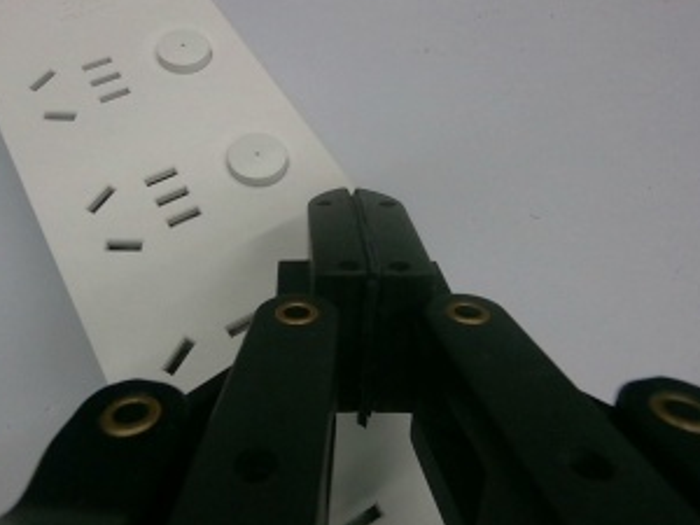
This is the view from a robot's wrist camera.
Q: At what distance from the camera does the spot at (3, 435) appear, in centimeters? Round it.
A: Approx. 11 centimeters.
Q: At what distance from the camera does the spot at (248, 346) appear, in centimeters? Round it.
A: Approx. 7 centimeters.
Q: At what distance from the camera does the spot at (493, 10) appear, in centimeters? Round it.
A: Approx. 22 centimeters.
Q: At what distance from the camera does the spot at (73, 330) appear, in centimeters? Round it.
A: Approx. 13 centimeters.
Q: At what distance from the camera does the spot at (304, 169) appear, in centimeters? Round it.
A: Approx. 13 centimeters.
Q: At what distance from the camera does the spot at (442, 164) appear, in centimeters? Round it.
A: Approx. 17 centimeters.
